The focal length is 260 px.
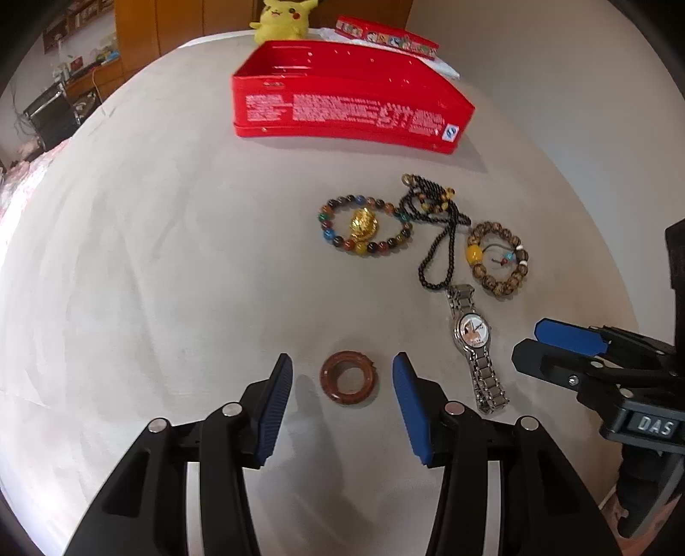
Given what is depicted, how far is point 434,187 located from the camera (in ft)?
0.692

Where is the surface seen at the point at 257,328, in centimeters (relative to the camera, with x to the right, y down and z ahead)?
(-4.9, 2.2, 14.4)

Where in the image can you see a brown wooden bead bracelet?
(498,258)

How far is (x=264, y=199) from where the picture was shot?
0.186 meters

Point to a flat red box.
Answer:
[385,36]

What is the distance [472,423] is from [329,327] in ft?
0.326

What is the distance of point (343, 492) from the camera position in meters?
0.110

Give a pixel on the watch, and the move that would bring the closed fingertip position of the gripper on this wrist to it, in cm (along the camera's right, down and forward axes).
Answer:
(473, 336), offset (8.7, -0.4, 2.7)

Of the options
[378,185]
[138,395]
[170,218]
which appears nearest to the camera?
[138,395]

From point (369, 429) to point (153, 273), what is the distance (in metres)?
0.170

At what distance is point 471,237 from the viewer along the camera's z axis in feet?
0.632

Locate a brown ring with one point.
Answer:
[349,381]

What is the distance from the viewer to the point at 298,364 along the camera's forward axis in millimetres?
139

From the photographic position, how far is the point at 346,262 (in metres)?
0.173

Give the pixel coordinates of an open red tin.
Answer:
(346,96)

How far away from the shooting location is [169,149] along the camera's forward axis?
200 mm

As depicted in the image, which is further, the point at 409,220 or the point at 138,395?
the point at 409,220

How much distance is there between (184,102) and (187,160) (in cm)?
17.0

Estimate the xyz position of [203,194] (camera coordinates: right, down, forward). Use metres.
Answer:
(-0.112, -0.077, 0.180)

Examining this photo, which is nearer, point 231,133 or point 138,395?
point 138,395

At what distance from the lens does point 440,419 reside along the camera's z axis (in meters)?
0.072

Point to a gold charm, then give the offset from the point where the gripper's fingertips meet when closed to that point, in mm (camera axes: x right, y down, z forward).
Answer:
[364,228], offset (16, -79, 52)

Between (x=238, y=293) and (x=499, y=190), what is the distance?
0.955ft
